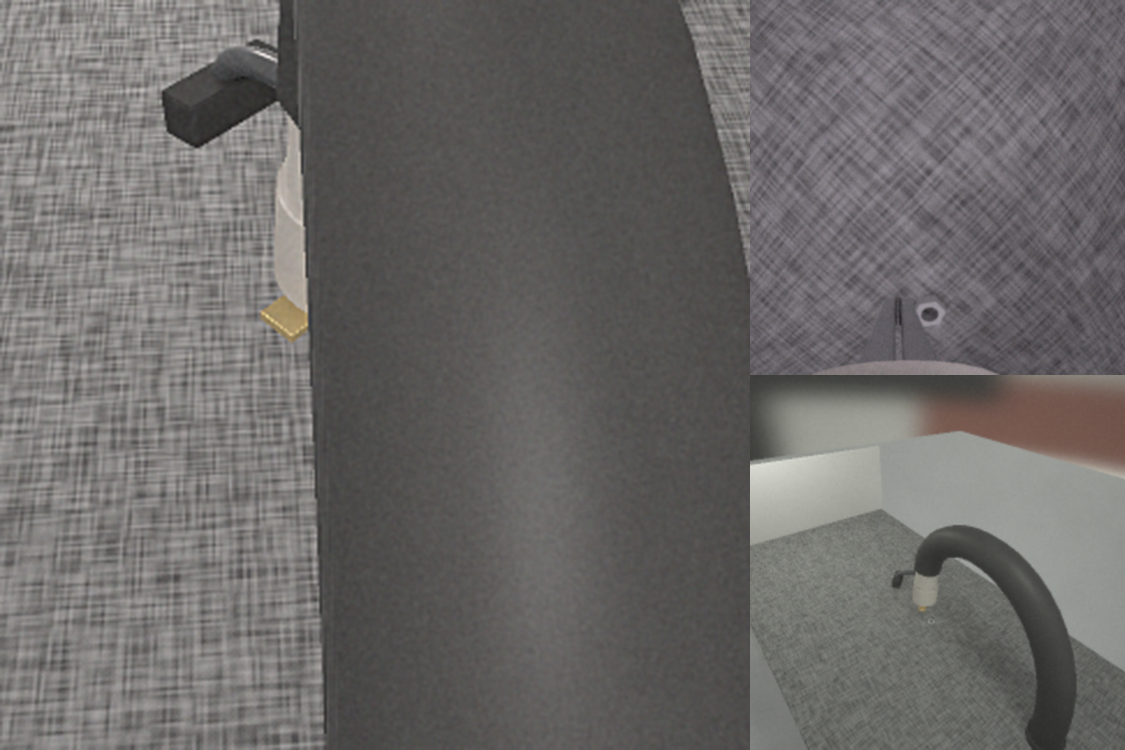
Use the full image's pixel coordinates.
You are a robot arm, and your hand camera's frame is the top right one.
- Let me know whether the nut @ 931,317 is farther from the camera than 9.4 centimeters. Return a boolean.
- True
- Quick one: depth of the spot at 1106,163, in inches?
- 7.3 inches.
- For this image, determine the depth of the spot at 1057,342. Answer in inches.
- 7.7 inches.
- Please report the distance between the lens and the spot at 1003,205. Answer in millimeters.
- 177 millimeters.
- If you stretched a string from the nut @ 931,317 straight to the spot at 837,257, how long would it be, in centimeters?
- 7.9 centimeters.
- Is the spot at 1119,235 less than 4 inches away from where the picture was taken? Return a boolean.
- False
